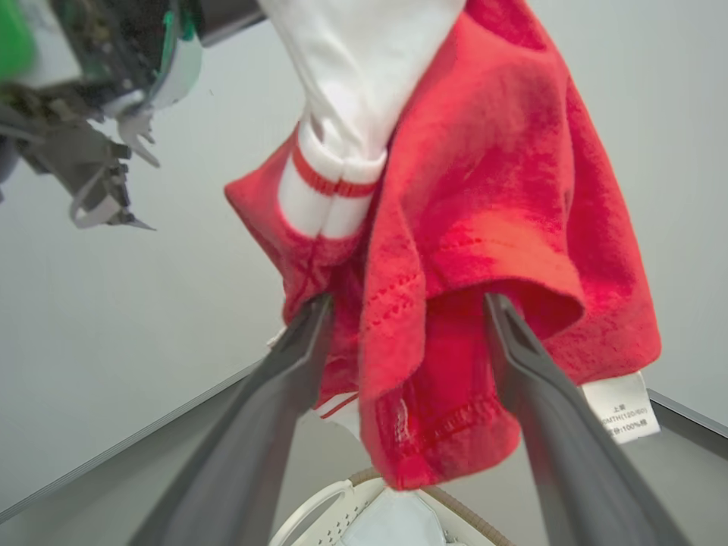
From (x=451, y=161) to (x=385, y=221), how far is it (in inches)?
1.21

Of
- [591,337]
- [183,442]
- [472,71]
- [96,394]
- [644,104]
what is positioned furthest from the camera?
[183,442]

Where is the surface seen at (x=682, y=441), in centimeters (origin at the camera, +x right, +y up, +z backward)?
(52.5, -28.0, -55.8)

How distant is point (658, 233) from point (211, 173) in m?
0.60

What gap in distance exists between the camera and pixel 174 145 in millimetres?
440

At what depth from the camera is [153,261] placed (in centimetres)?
47.8

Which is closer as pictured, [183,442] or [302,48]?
[302,48]

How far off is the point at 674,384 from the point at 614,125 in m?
0.41

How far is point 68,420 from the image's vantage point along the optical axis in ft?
1.60

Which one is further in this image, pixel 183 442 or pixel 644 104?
pixel 183 442

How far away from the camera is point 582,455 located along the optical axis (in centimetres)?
5.9

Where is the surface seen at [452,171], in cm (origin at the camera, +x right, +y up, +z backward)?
(2.6, 2.9, -10.6)

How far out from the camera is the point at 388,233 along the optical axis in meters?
0.09

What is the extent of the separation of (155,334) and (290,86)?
381mm

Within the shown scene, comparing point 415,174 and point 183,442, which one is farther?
point 183,442

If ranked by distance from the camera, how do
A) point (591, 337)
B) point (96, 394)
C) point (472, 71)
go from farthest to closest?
point (96, 394) > point (591, 337) > point (472, 71)

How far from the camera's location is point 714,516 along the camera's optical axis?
47.4 centimetres

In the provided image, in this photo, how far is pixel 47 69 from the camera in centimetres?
6.9

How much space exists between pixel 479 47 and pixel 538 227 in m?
0.06

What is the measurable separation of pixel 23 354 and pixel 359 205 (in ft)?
1.68

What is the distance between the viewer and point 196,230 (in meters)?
0.50

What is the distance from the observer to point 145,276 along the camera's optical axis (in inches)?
18.90

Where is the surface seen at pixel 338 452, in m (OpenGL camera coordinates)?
(-0.039, -0.283, -0.590)
